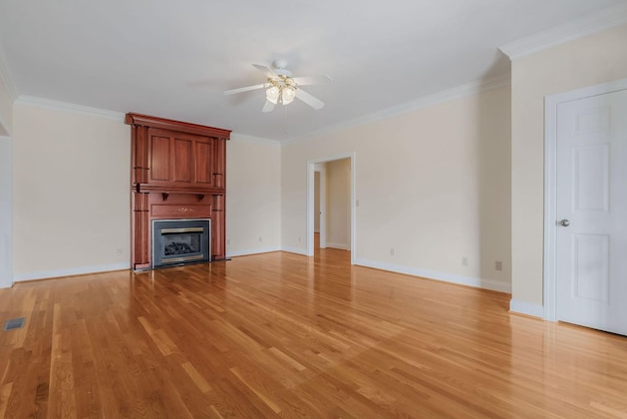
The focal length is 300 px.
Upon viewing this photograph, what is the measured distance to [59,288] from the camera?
12.9 feet

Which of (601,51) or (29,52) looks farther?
(29,52)

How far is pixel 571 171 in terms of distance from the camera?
271 centimetres

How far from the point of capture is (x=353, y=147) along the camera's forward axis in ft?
18.1

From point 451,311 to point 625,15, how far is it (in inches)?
115

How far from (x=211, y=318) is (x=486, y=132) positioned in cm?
392

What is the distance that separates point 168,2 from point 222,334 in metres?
2.68

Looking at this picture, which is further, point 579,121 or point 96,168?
point 96,168

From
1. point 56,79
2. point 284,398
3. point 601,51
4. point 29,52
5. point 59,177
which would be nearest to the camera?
point 284,398

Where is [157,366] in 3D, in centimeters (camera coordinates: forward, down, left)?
(201, 106, 105)

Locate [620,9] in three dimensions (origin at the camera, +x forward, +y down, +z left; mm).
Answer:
(2398, -1604, -2463)

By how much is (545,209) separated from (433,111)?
213 centimetres

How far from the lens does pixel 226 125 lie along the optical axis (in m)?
5.73

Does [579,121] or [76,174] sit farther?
[76,174]

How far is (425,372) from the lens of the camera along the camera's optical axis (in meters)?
1.94

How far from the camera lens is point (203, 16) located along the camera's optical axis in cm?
245

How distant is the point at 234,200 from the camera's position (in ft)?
21.3

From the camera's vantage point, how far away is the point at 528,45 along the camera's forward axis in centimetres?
287

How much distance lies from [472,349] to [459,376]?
451 mm

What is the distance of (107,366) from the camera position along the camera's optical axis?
200 cm

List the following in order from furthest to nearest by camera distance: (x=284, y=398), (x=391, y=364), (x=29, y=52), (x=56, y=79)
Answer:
(x=56, y=79), (x=29, y=52), (x=391, y=364), (x=284, y=398)

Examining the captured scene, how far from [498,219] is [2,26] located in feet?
17.8

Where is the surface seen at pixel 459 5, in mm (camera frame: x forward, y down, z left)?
(2350, -1608, -1148)
